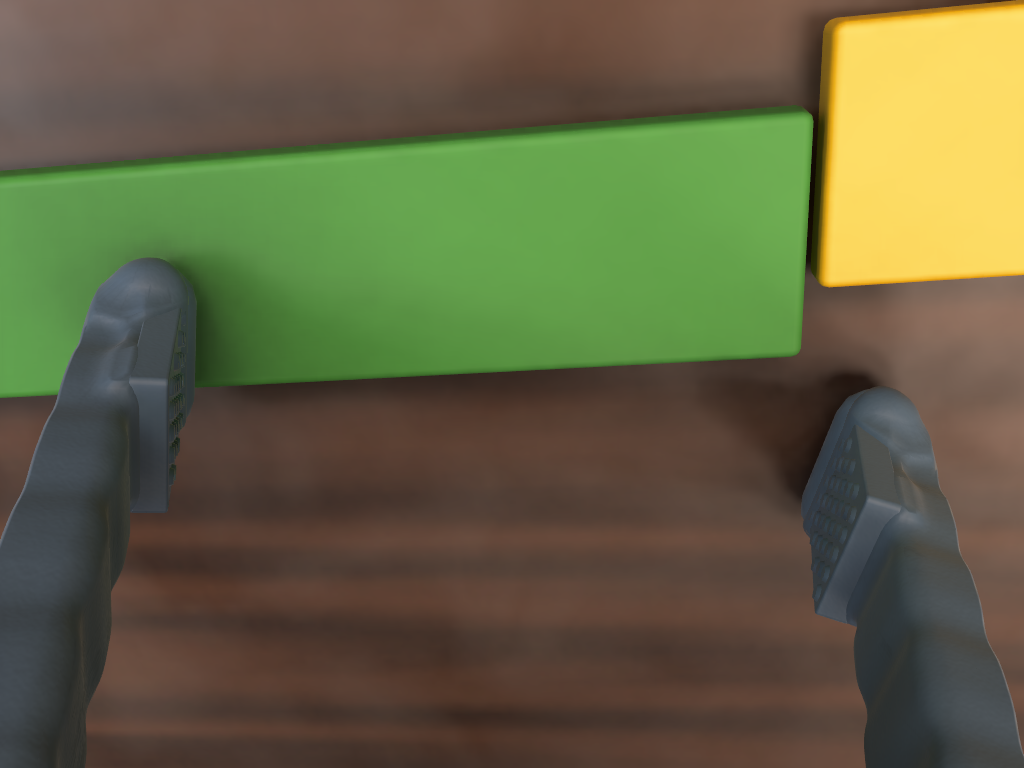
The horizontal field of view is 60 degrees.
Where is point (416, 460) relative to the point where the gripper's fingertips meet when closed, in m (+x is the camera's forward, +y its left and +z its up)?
(0.015, 0.021, -0.015)

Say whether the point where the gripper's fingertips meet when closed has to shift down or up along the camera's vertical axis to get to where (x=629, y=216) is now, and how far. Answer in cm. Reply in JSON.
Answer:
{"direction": "up", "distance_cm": 3.1}

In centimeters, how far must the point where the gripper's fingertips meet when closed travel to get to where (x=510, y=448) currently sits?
1.7

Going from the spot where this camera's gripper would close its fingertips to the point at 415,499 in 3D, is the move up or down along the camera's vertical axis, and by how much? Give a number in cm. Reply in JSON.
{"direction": "down", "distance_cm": 2.4}

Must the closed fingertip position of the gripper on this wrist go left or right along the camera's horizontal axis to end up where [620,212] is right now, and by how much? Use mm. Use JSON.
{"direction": "right", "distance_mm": 18}

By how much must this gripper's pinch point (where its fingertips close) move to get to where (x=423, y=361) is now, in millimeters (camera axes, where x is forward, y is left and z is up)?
(-6, 18, 6)

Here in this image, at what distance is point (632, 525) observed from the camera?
19.5 cm

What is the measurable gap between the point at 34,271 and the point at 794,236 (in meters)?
0.141

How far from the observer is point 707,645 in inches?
8.22

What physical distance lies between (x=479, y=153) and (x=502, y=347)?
1.44 inches

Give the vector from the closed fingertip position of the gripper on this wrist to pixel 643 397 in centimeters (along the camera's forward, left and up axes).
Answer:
(0.4, -2.6, -0.1)

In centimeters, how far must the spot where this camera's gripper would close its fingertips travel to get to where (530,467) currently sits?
2.1

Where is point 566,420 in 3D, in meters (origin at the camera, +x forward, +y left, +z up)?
(0.185, -0.011, -0.008)

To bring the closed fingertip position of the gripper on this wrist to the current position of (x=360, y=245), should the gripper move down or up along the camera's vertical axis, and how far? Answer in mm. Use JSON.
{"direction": "up", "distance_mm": 27}

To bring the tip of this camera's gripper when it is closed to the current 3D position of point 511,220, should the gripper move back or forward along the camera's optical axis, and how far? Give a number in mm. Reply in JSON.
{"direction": "back", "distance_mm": 20}

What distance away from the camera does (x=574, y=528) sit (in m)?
0.197

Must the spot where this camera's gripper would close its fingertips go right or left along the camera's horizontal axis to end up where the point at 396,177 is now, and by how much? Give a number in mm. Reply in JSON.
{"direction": "left", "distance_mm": 21}

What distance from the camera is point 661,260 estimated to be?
0.158 meters

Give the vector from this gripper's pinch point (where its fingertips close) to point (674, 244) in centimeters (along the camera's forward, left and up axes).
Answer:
(-2.0, -2.8, 2.7)

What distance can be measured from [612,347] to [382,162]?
0.176 feet
